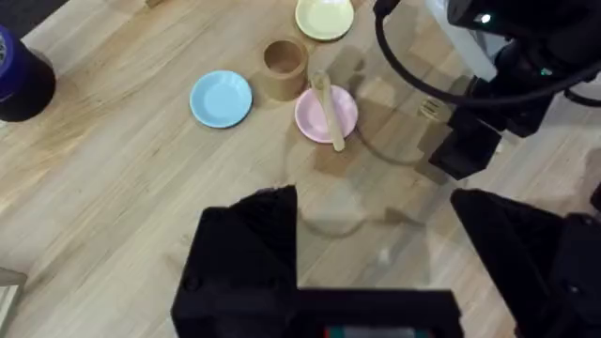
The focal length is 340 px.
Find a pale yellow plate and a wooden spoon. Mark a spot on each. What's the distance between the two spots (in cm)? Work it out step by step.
Pale yellow plate: at (324, 15), depth ~ 47.3 cm
Wooden spoon: at (320, 79), depth ~ 43.6 cm
Gap in the image plane ~ 9.9 cm
Depth gap = 47.3 - 43.6 = 3.7 cm
Distance = sqrt(gap in the image plane**2 + depth gap**2) = sqrt(9.9**2 + 3.7**2) = 10.6 cm
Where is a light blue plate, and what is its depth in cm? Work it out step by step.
Location: (222, 93)
Opposite edges: (190, 99), (252, 99)
Span in pixels = 252 - 190 = 62 px
True span ~ 7.9 cm
Depth = focal length * true span / span in pixels = 340 * 7.9 / 62 = 43.3 cm
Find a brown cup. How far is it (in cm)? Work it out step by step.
Location: (285, 57)
Opposite edges: (282, 100), (285, 38)
Span in pixels = sqrt((285 - 282)**2 + (100 - 38)**2) = 62 px
True span ~ 7.3 cm
Depth = focal length * true span / span in pixels = 340 * 7.3 / 62 = 40.0 cm
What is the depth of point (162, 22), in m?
0.478
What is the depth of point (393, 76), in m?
0.455
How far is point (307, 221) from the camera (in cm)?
41.0
